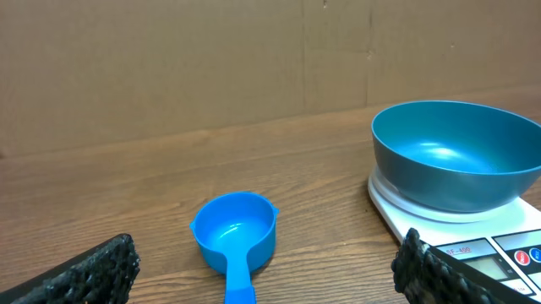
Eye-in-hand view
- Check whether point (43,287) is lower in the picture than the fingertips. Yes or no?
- Yes
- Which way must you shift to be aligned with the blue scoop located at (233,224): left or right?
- Left
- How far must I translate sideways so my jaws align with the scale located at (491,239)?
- 21.5cm right
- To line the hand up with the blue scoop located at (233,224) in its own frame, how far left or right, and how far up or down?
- 4.5cm left, 15.0cm down
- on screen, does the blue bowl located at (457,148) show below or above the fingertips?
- Above
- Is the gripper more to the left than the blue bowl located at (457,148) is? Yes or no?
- Yes
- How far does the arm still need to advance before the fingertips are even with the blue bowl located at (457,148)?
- 25.4cm
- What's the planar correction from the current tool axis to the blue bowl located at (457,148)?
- 24.5cm right, 8.0cm down
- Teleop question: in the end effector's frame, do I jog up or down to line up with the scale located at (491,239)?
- Down
